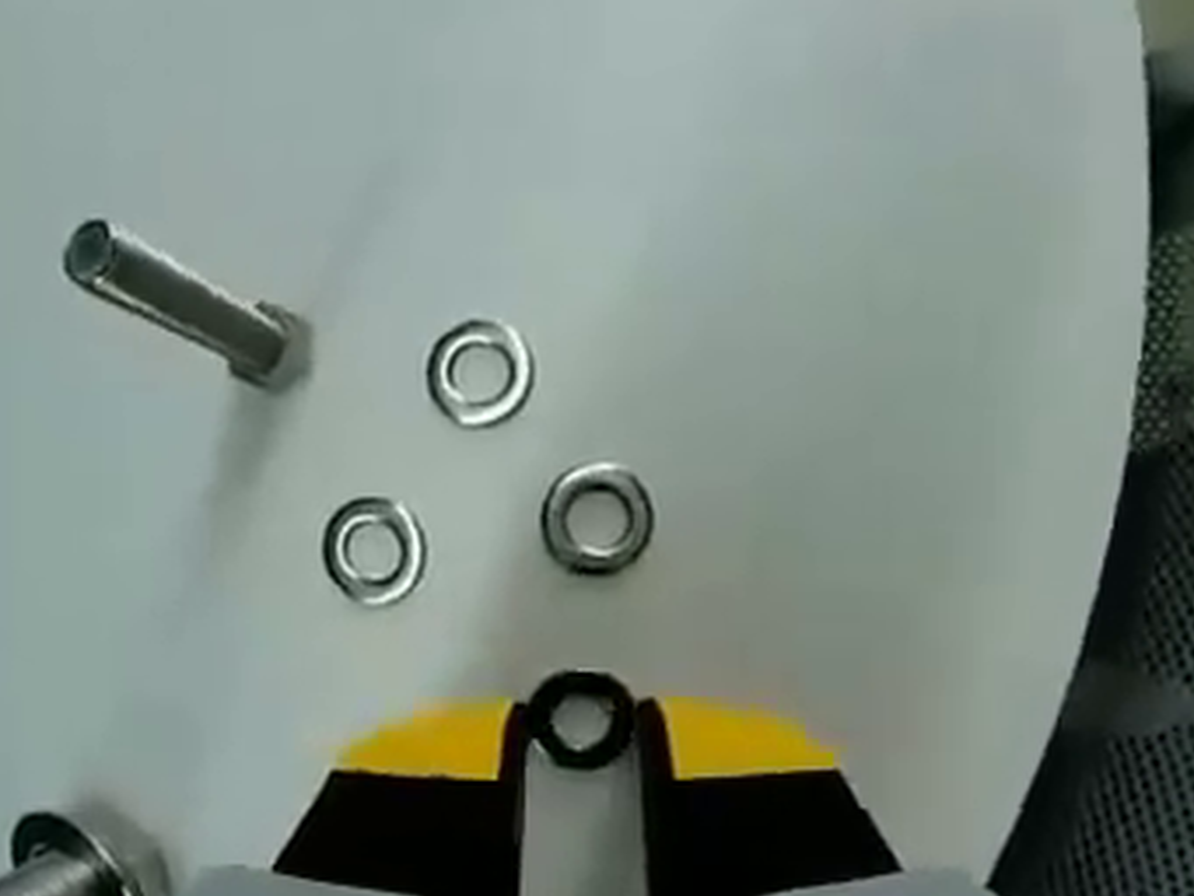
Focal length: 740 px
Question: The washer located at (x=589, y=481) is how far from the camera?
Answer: 5.2 inches

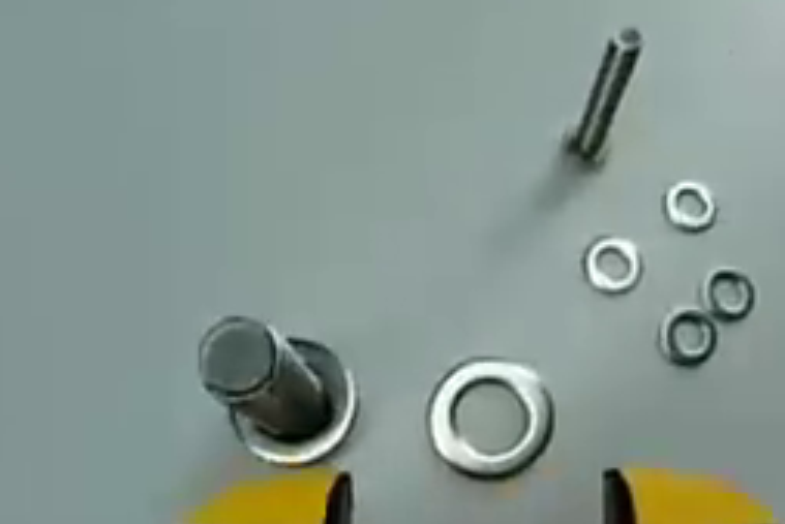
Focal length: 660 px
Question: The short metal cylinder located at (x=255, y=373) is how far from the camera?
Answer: 4.9 inches

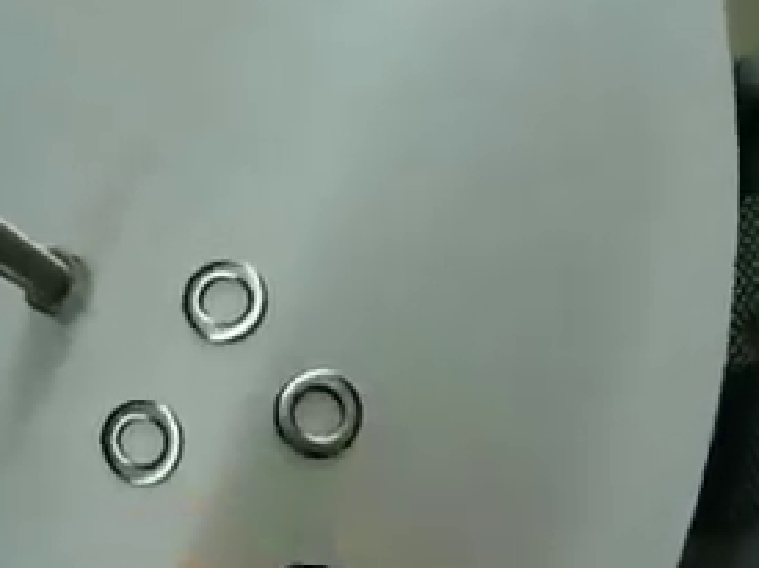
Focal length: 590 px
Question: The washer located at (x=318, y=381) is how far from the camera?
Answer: 5.3 inches

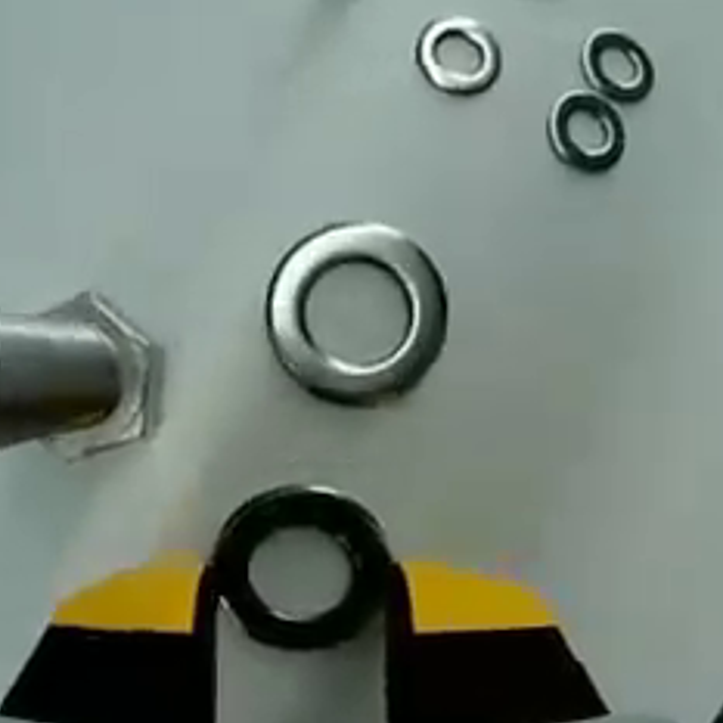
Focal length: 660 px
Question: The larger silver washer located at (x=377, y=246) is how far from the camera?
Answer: 5.3 inches

